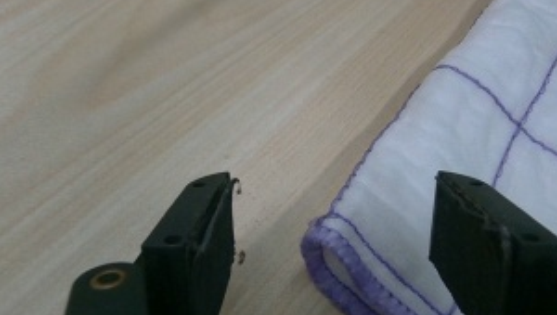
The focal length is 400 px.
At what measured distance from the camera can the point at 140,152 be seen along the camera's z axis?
13.5 centimetres

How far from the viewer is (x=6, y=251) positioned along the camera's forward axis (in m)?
0.12

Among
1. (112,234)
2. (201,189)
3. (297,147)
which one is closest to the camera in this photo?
(201,189)

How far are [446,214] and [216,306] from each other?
2.13 inches

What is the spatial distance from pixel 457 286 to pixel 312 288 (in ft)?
0.16

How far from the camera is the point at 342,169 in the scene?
0.460 feet

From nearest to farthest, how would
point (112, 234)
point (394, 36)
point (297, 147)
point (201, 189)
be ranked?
point (201, 189) → point (112, 234) → point (297, 147) → point (394, 36)

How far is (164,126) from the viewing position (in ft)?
0.46

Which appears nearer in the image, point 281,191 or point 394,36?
point 281,191

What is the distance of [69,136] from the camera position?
13.5 centimetres

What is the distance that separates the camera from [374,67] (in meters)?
0.16

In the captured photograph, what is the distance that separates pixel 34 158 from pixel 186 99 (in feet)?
0.17

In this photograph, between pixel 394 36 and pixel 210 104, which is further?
pixel 394 36

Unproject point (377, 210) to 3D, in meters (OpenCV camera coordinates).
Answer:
(0.031, 0.017, 0.125)

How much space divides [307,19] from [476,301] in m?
0.13

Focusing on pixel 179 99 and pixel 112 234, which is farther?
pixel 179 99

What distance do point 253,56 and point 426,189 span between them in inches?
3.25

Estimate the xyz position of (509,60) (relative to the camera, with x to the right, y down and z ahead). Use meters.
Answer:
(0.097, -0.041, 0.164)

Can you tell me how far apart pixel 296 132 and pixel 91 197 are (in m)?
0.07

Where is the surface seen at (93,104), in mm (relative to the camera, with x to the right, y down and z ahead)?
(-63, -18, 142)

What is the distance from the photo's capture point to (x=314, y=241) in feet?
0.39

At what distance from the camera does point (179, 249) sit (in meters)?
0.07

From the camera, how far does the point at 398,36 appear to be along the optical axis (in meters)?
0.17
